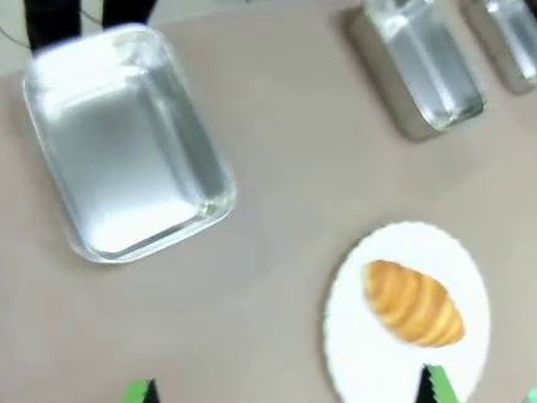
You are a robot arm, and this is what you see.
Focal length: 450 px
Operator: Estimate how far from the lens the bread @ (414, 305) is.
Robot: about 41.4 cm
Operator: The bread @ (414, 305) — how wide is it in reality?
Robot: about 6.9 cm
